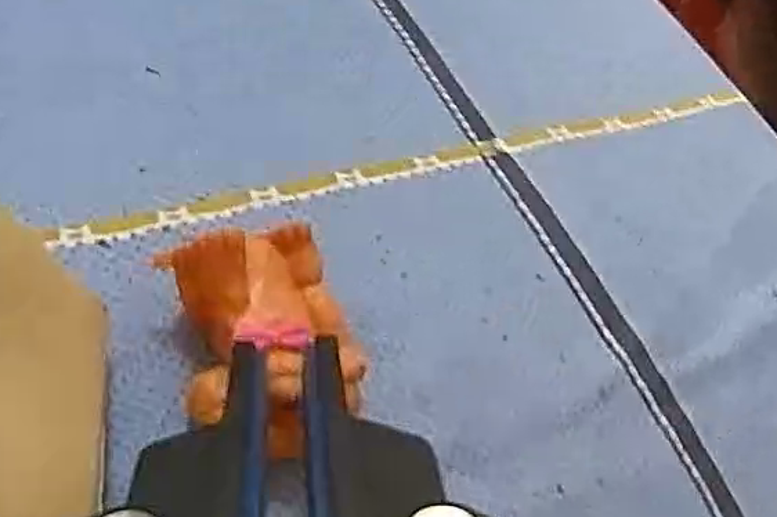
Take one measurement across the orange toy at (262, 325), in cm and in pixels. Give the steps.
Actual span ≈ 4.0 cm
Endpoints: (240, 229), (294, 456)
Apparent span = √((294 - 240)² + (456 - 229)²) = 233 px
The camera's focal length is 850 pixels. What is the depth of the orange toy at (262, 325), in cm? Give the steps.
Distance = focal length × actual span / apparent span = 850 × 4.0 / 233 = 14.6 cm
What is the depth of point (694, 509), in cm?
14.9
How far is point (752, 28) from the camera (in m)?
1.147
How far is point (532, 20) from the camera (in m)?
0.245
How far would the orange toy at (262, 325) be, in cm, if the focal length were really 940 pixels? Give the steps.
Distance = focal length × actual span / apparent span = 940 × 4.0 / 233 = 16.1 cm
